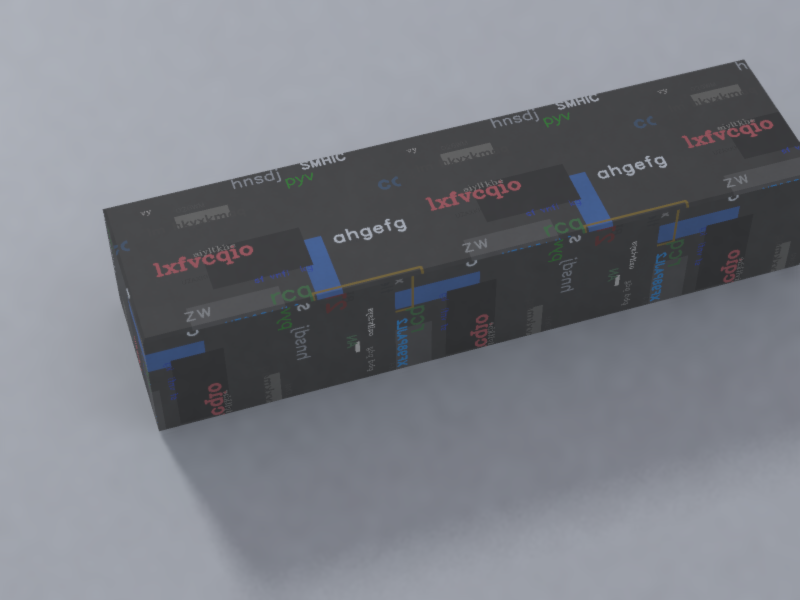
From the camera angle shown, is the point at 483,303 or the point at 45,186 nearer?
the point at 483,303

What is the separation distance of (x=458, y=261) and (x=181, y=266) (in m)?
0.07

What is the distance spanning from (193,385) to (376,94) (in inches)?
5.16

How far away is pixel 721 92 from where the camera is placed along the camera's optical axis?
19.08 inches

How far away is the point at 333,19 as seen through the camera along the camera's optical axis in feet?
1.84

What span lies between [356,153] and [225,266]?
51 mm

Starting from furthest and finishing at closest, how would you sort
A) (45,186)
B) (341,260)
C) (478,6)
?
1. (478,6)
2. (45,186)
3. (341,260)

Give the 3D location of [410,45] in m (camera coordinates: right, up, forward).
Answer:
(0.003, 0.078, 0.553)

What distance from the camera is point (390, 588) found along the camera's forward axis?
42.8 cm

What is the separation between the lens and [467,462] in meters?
0.45

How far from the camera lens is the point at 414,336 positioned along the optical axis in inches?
18.18

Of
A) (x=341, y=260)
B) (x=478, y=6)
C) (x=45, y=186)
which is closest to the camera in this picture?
(x=341, y=260)

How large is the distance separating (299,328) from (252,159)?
0.303ft

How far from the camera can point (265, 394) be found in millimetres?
460

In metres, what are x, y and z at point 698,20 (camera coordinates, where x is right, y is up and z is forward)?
(0.093, 0.087, 0.560)

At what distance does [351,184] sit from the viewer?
46.3 cm

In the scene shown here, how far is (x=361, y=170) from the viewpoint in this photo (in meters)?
0.47

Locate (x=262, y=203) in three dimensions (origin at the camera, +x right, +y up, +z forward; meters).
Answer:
(-0.035, 0.025, 0.459)

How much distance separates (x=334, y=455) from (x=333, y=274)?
47 millimetres

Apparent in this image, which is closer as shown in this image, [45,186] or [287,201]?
[287,201]

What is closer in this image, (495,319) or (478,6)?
(495,319)

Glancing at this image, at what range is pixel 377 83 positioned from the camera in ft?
1.78

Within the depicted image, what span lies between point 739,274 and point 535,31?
0.12m
